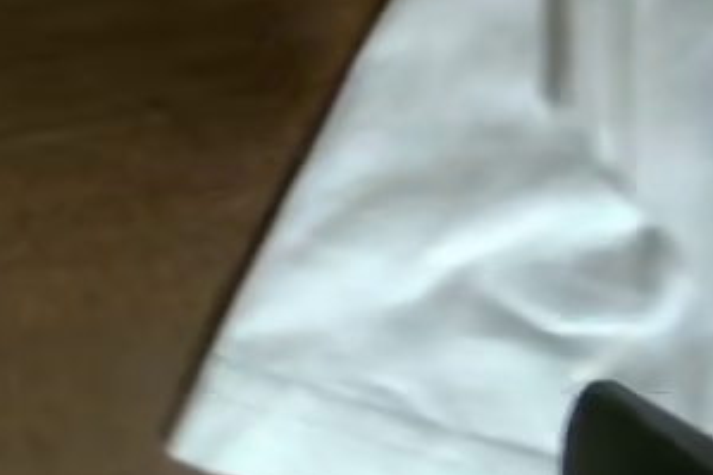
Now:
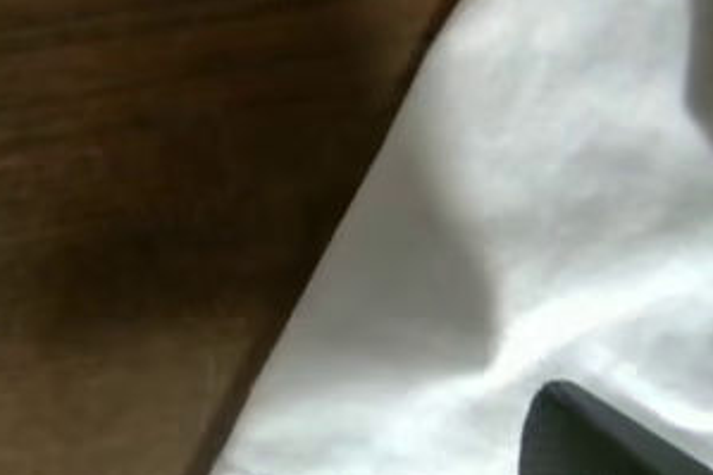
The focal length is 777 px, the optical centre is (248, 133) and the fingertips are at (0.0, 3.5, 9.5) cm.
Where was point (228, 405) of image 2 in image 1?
[218, 307]
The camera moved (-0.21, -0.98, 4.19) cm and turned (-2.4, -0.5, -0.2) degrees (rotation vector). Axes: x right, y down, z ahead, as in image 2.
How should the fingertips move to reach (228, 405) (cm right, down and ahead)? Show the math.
Match in image 1: (218, 307)
Lens distortion: small
Corrected for the turn = (218, 307) rotated by (2.4, 0.5, 0.2) degrees = (224, 273)
Disparity in y = 273 - 405 = -132 px
Pixels from centre = 273 - 133 = 140 px
Depth = (focal length * move down - pixels from centre * move ahead) / disparity = (777 * (-0.98) - 140 * 4.19) / (-132) = (-761.46 - 586.6) / (-132) = -1348.06 / (-132) = 10.2 cm
Right of the camera = (x - centre x) * depth / focal length = (228 - 248) * 10.2 / 777 = -0.3 cm
Down from the camera = (y - centre y) * depth / focal length = (405 - 133) * 10.2 / 777 = 3.6 cm
From the fingertips = (right, down, depth) - fingertips = (-0.3, 3.6, 10.2) - (0.0, 3.5, 9.5) = (-0.3, 0.1, 0.7) cm
Between the fingers? maybe
